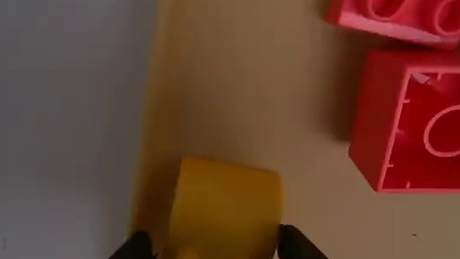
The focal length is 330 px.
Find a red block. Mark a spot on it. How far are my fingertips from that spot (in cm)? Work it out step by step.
Where the fingertips would meet: at (217, 245), depth ≈ 9.5 cm
Red block: at (412, 142), depth ≈ 8.2 cm
Forward = object depth − fingertip depth = 8.2 − 9.5 = -1.3 cm
Right of the fingertips ≈ 5.0 cm
Down from the fingertips ≈ -3.0 cm
Distance = √(forward² + right² + down²) = √((-1.3)² + 5.0² + (-3.0)²) = 6.0 cm
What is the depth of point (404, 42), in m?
0.09
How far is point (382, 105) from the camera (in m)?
0.08
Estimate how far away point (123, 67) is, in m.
0.10
